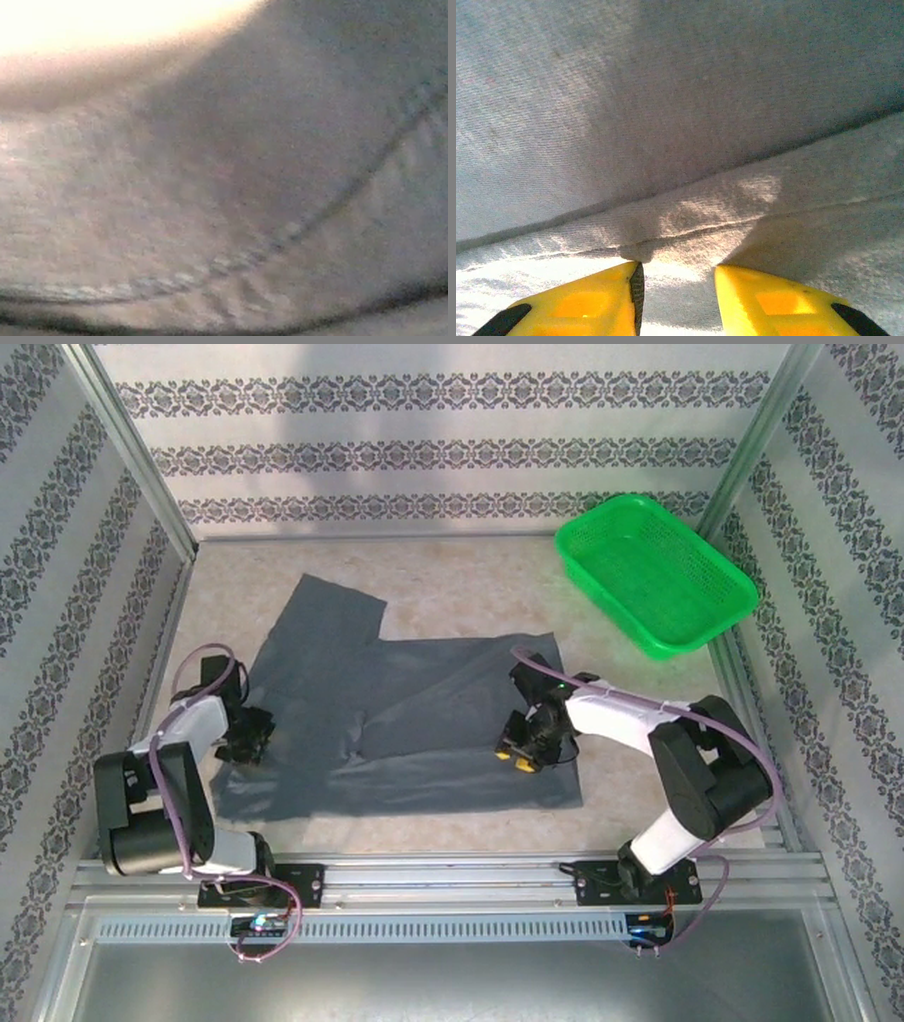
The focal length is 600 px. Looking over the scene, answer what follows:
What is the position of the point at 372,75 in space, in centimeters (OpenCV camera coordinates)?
(1.9, -1.2, 8.5)

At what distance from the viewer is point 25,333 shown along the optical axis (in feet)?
0.266

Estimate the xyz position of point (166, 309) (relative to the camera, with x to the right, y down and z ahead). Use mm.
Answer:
(-8, 19, 79)

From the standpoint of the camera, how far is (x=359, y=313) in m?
0.098

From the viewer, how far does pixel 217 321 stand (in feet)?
0.288

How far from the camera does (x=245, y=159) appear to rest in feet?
0.267

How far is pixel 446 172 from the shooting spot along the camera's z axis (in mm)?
90

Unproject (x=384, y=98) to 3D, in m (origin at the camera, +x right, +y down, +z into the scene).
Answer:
(0.021, -0.009, 0.086)

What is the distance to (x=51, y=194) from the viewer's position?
76 mm

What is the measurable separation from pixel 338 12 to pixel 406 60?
11mm

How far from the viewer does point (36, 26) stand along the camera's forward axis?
7.4cm

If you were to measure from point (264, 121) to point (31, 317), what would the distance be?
41mm

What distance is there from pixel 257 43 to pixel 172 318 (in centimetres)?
3.8

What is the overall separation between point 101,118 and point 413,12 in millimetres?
43

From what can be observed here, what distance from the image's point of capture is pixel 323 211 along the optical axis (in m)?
0.084

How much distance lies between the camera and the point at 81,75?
7.6cm

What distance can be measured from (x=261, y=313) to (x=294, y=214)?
0.059 ft
